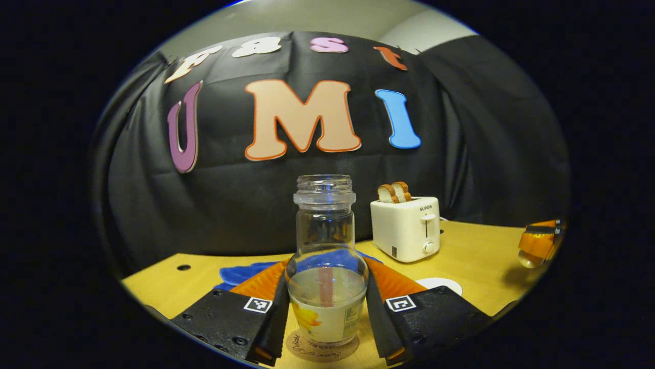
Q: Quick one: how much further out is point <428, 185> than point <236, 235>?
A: About 9.5 centimetres
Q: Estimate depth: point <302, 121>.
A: About 45.6 centimetres
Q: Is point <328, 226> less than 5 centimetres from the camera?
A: No
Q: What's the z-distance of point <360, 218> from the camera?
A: About 49.8 centimetres
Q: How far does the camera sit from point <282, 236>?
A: About 44.5 centimetres
